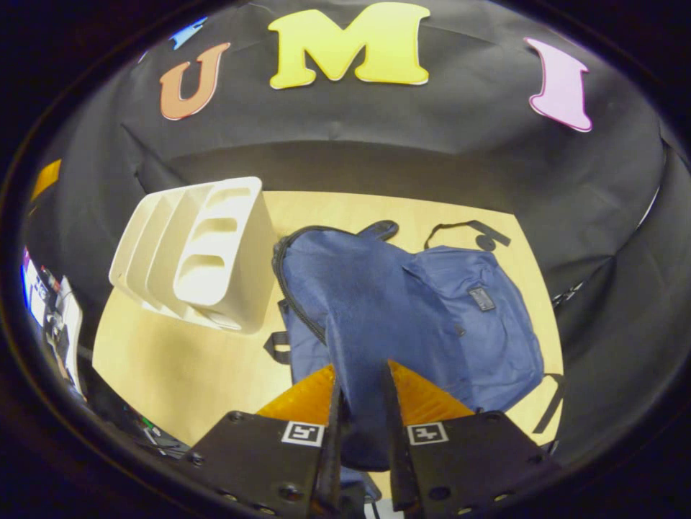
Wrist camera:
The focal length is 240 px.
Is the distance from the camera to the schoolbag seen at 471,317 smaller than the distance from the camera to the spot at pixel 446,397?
no
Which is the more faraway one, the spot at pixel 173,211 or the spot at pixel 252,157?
the spot at pixel 252,157
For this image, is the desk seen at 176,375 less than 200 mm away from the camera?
no
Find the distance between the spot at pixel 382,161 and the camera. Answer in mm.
roughly 524 mm
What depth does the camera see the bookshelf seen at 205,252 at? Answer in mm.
roughly 323 mm
